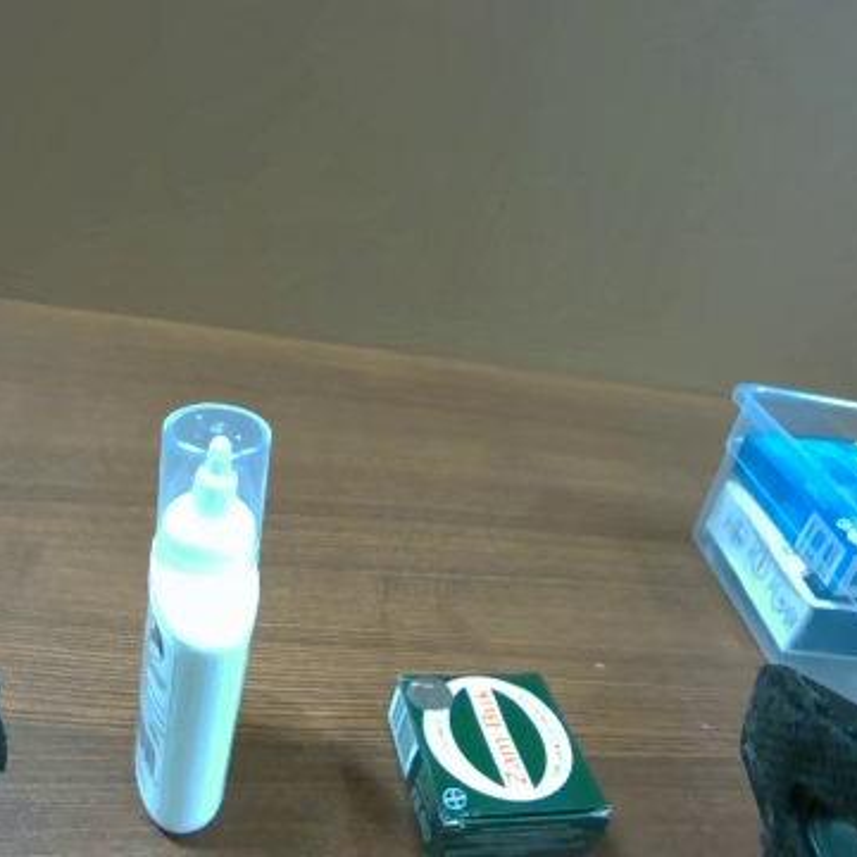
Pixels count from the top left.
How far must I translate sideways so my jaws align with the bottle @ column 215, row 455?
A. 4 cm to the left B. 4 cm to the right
A.

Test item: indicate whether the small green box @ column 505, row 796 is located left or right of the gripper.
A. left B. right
B.

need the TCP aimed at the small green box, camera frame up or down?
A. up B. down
B.

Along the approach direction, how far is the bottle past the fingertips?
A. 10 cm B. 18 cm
A.

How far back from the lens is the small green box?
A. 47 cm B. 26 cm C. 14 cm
B.

